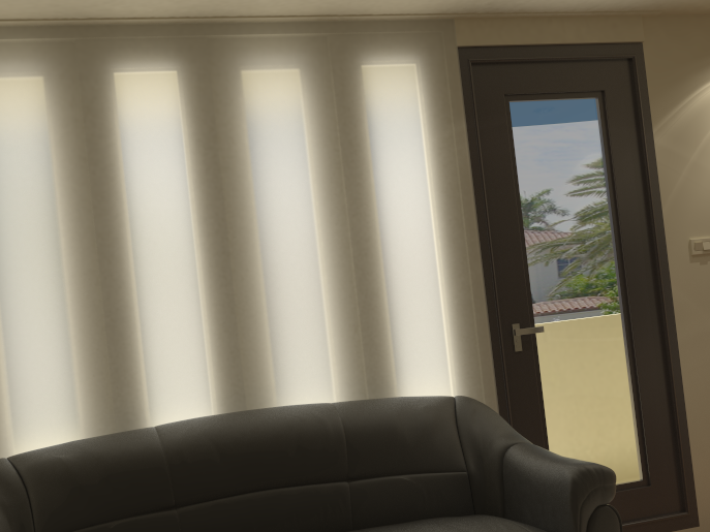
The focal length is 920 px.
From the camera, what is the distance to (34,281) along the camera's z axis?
367cm

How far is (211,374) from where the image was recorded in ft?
12.6

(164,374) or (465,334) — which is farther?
(465,334)

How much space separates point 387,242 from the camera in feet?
13.6

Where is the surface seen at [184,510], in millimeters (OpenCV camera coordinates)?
(-632, 908, 3342)

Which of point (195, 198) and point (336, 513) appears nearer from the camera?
point (336, 513)

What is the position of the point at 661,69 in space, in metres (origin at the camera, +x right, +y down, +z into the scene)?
(1.53, -0.98, 4.70)

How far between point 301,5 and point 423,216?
3.50 feet

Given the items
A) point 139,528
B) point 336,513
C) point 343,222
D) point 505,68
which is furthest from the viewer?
point 505,68

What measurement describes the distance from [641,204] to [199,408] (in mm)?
2396

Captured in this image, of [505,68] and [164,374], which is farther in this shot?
[505,68]

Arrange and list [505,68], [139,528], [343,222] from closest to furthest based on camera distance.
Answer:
[139,528]
[343,222]
[505,68]

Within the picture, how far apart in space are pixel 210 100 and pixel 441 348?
4.95 feet

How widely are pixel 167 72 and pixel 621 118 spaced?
2234 millimetres

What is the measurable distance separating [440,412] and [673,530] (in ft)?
5.02

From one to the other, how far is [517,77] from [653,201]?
3.03 ft

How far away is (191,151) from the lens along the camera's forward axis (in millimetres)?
3916

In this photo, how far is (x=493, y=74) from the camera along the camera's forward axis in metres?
4.43

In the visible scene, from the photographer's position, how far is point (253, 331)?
3.92 metres

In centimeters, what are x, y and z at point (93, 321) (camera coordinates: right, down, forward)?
(-108, 23, 373)

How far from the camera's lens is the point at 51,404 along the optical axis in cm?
364

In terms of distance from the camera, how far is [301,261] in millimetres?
4020

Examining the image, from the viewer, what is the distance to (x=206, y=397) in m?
3.84
